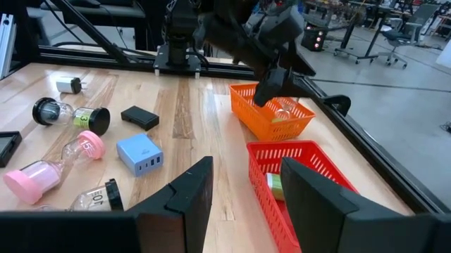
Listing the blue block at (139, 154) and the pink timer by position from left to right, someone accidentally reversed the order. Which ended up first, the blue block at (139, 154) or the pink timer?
the blue block

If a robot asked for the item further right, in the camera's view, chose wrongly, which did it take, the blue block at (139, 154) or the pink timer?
the pink timer

